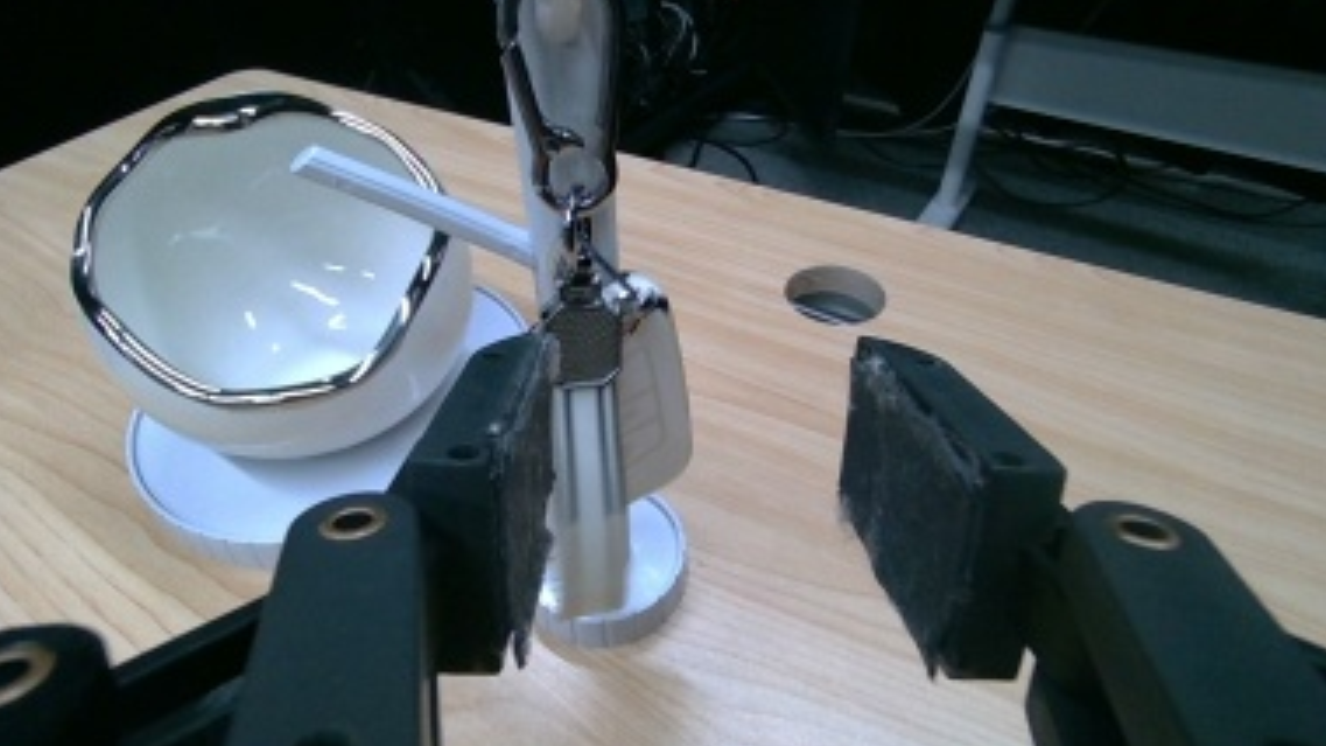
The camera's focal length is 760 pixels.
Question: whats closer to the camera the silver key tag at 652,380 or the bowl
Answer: silver key tag

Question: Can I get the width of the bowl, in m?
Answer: 0.131

